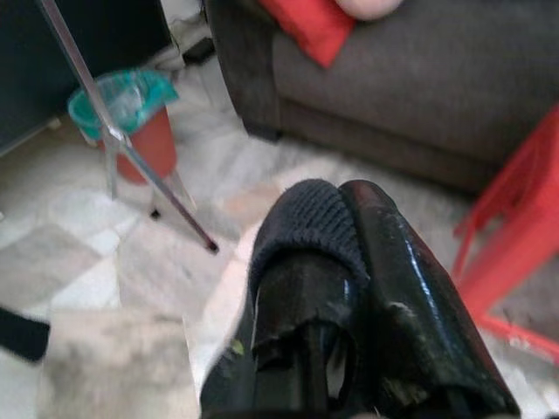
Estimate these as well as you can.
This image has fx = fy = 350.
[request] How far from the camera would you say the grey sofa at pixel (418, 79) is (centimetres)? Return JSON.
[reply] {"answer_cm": 76.3}
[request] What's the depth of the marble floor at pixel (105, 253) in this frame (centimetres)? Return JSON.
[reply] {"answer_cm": 93.4}
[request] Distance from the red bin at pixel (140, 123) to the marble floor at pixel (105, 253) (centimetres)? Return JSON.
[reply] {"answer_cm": 35.6}
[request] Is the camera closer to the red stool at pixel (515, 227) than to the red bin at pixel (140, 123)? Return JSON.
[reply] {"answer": true}
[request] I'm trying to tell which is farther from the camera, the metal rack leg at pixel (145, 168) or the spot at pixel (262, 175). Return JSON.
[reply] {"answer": "spot at pixel (262, 175)"}
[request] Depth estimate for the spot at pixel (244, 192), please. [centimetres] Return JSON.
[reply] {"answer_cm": 105.8}
